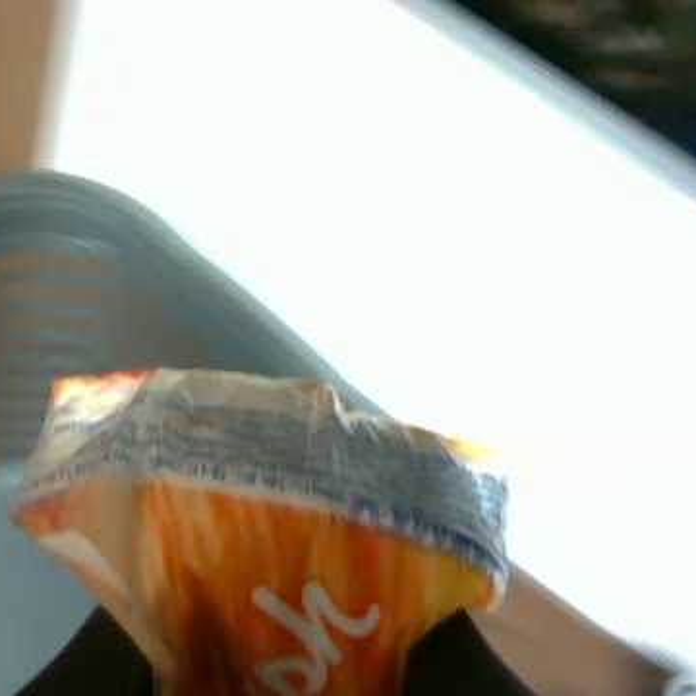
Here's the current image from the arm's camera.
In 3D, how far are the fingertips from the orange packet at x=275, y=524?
The fingertips are 3.3 cm from the orange packet at x=275, y=524.
